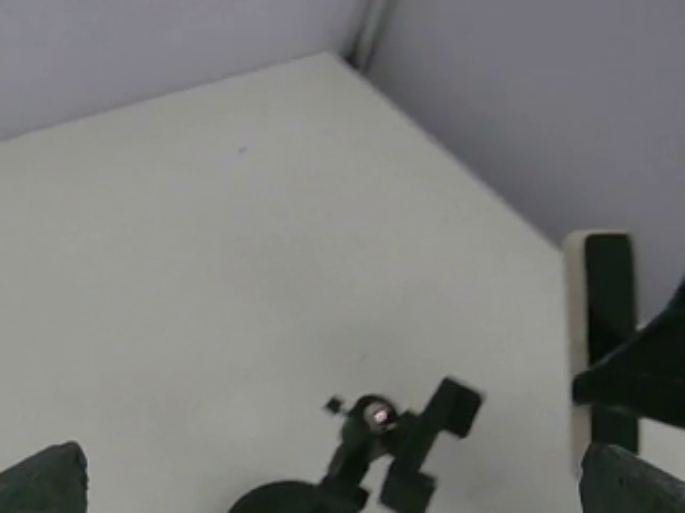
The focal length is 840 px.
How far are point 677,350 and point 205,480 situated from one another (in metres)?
0.323

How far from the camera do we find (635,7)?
790mm

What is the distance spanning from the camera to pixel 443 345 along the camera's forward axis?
28.48 inches

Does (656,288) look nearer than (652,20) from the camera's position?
No

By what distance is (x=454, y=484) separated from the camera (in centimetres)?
62.4

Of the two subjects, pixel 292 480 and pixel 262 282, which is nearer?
pixel 292 480

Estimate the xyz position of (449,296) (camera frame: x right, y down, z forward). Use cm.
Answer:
(9.8, 3.8, 76.9)

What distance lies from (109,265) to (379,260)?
24.2 centimetres

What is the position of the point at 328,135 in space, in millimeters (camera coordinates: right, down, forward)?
(-14, -123, 886)

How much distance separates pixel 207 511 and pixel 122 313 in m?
0.180

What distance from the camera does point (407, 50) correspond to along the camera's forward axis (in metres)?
0.992

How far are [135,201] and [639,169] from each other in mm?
482

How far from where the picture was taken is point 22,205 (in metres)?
0.701

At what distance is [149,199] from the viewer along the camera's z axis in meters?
0.747

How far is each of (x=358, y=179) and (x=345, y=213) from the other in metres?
0.056

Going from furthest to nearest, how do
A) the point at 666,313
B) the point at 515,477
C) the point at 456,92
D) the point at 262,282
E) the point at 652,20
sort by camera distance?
the point at 456,92 > the point at 652,20 > the point at 262,282 > the point at 515,477 > the point at 666,313

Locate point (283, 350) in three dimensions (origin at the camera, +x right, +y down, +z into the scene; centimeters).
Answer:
(-4.7, 7.6, 67.0)

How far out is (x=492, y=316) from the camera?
2.514 ft

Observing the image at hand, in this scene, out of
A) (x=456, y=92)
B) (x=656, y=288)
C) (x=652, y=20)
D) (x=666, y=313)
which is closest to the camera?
(x=666, y=313)

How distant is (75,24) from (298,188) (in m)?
0.239

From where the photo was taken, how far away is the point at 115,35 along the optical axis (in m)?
0.766

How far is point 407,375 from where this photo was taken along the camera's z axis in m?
0.688
